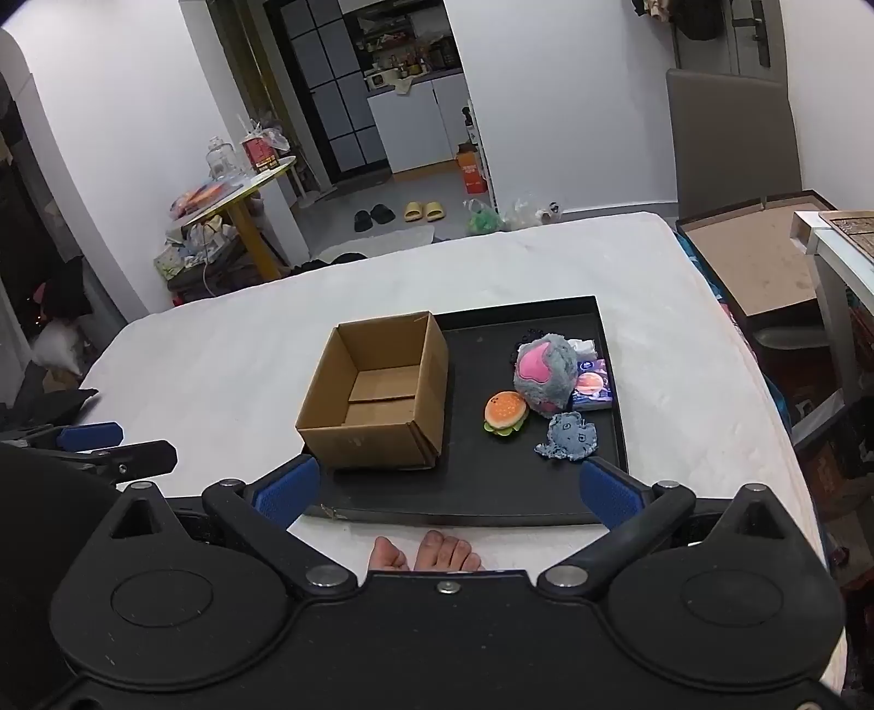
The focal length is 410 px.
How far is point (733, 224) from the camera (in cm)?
68.0
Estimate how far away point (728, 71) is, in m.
0.832
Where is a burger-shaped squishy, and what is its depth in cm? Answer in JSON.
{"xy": [505, 410], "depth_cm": 49.6}
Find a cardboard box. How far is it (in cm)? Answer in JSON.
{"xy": [375, 403], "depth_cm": 58.6}
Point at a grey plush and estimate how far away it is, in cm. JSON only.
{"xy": [547, 397], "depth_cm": 47.3}
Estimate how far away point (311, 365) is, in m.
0.729
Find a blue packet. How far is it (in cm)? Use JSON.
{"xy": [593, 392], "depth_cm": 48.3}
